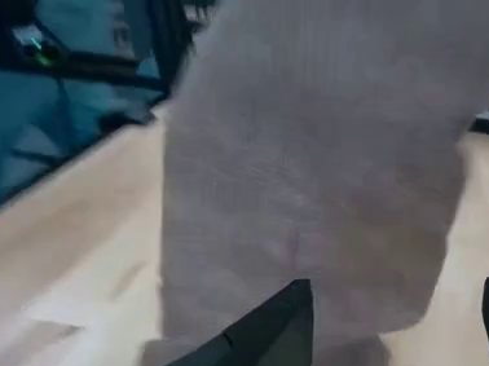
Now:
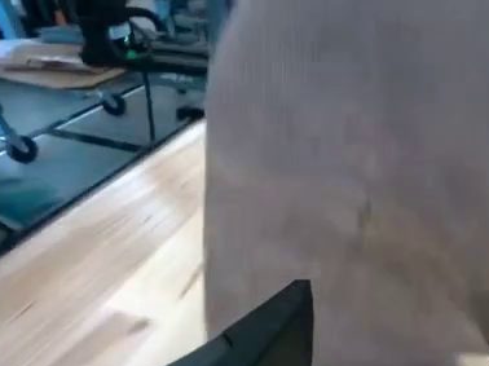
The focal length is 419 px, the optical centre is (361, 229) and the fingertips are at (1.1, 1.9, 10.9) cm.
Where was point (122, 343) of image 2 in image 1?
[52, 347]
